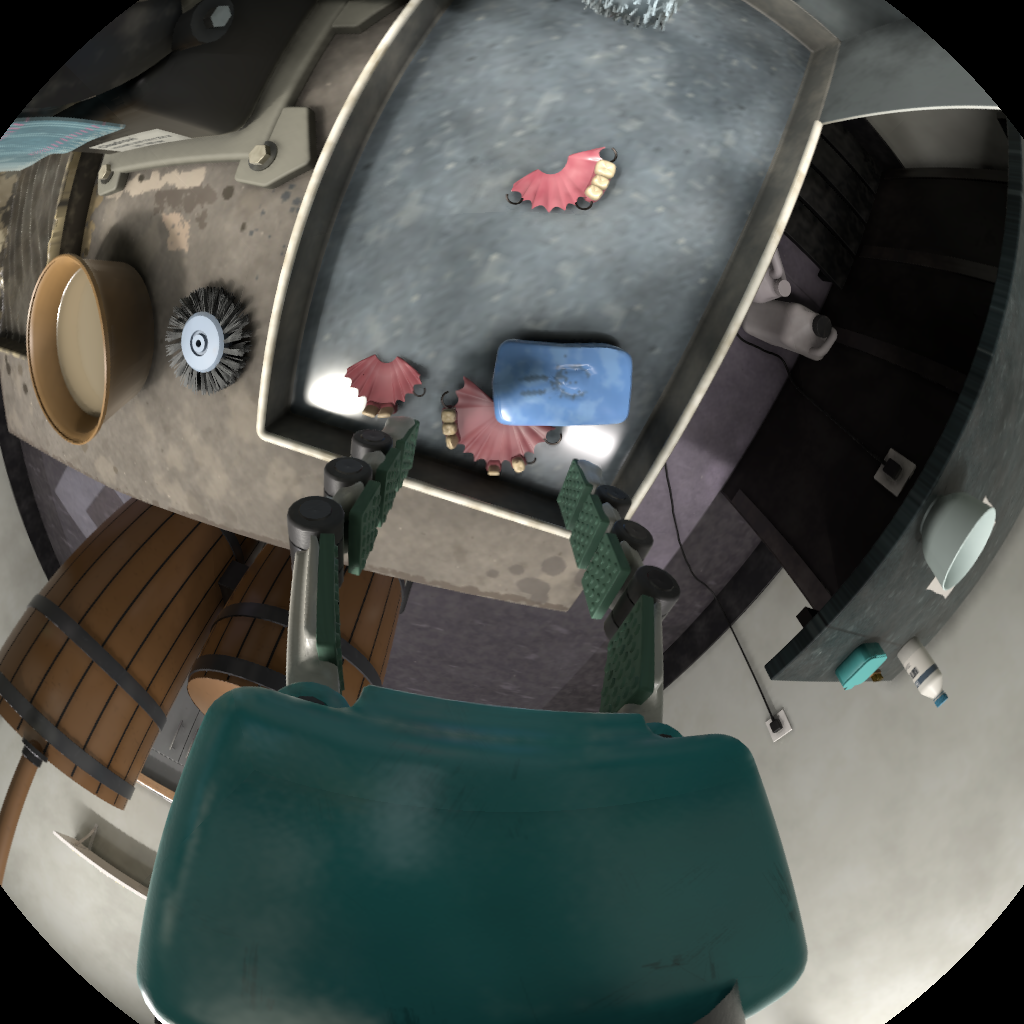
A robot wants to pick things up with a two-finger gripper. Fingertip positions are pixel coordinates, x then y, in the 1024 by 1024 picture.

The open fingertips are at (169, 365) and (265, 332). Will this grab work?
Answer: No

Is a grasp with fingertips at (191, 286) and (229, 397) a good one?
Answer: Yes

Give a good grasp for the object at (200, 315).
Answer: [[200, 272], [223, 406]]

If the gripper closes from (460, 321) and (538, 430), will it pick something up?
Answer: No

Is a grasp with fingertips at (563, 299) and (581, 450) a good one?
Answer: Yes

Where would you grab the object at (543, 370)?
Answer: [[557, 435], [564, 318]]

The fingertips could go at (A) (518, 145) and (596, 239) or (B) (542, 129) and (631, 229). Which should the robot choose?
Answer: B

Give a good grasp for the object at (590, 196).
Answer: [[523, 225], [624, 151]]

